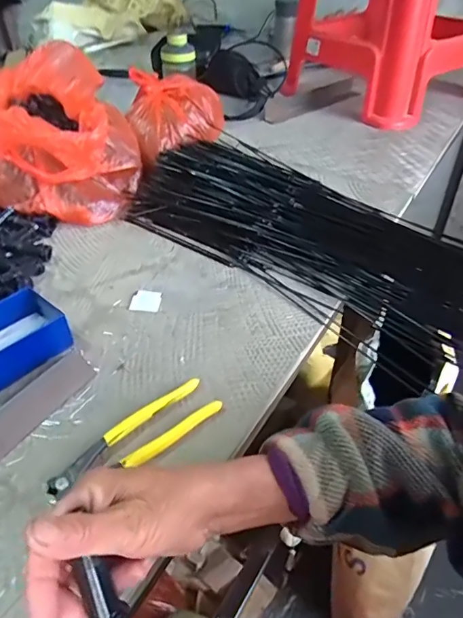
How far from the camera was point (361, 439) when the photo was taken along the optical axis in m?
0.310

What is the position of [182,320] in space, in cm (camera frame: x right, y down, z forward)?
(-5.9, 1.4, 54.3)

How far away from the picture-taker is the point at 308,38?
1.205m

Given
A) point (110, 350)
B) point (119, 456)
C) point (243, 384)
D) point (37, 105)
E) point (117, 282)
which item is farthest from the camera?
point (37, 105)

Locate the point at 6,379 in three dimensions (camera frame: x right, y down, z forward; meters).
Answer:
(-0.232, 0.073, 0.461)

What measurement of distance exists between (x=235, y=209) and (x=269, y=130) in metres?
0.428

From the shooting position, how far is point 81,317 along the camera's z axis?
0.553 metres

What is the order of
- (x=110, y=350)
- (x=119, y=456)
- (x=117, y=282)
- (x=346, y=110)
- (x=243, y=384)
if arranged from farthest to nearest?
(x=346, y=110), (x=117, y=282), (x=110, y=350), (x=243, y=384), (x=119, y=456)

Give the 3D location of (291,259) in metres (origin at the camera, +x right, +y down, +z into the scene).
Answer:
(0.083, -0.069, 0.615)

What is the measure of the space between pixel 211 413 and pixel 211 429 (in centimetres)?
1.5

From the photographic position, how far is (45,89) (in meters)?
0.800

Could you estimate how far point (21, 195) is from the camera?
709 millimetres

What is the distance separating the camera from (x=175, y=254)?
2.141 feet

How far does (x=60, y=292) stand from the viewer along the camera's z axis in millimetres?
600

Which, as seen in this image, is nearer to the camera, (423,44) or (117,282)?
(117,282)

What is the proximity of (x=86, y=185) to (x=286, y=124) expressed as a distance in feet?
1.640

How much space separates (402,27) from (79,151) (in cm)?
106.2

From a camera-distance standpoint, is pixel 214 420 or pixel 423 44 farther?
pixel 423 44

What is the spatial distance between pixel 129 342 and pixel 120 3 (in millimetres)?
2168

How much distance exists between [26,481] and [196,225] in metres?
0.431

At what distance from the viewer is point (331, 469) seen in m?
0.297

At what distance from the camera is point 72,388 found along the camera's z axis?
0.463 metres

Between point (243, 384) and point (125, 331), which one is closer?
point (243, 384)
